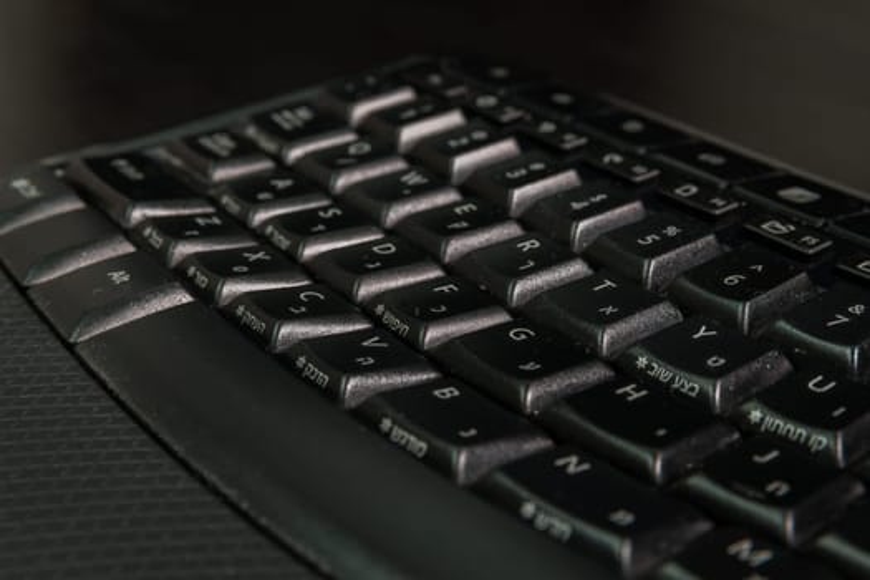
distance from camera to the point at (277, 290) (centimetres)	22.5
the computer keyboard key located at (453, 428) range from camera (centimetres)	19.9
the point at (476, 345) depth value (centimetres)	21.2
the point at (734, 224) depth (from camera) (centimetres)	23.3
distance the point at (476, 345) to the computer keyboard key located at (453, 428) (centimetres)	1.5
